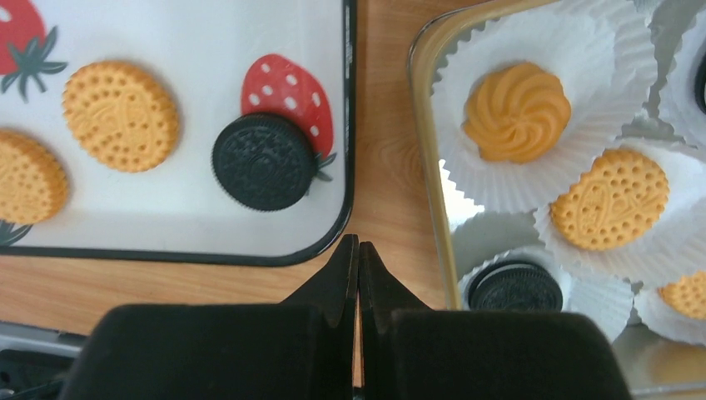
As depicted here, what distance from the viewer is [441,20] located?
14.4 centimetres

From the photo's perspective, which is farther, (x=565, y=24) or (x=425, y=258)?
(x=425, y=258)

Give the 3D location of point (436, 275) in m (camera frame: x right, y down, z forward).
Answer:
(0.043, 0.040, 0.198)

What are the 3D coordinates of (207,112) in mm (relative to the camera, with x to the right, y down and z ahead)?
(-70, -42, 164)

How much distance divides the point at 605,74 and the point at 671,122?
0.129 ft

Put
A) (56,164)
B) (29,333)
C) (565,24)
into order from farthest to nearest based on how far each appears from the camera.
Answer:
(29,333)
(56,164)
(565,24)

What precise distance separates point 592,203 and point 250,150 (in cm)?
15.5

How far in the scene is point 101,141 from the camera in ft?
0.528

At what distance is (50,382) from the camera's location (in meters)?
0.244

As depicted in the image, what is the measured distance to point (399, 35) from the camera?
147 mm

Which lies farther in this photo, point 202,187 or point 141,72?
point 202,187

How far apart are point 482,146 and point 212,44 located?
124mm

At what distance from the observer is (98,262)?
0.209 metres

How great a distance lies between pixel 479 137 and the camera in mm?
155

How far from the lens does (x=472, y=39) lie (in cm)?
14.5

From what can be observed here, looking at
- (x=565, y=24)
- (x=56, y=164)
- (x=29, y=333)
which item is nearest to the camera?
(x=565, y=24)

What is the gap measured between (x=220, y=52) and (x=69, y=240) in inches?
5.46

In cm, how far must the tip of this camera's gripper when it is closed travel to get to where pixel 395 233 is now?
4.3

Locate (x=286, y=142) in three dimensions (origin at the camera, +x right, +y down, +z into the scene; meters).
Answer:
(-0.031, -0.027, 0.156)

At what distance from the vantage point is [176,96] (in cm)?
16.2

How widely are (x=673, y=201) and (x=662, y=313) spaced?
0.067 metres

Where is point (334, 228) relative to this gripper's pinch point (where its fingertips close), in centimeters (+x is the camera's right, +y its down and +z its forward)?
(-1.2, -0.6, 3.2)

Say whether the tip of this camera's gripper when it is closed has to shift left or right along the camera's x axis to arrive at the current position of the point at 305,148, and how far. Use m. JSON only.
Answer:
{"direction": "left", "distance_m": 0.023}

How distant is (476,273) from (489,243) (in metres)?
0.018

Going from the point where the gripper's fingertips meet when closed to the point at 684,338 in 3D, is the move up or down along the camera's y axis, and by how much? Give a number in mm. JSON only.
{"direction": "down", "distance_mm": 54}

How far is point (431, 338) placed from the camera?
0.032 m

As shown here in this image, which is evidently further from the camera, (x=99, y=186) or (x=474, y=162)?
(x=99, y=186)
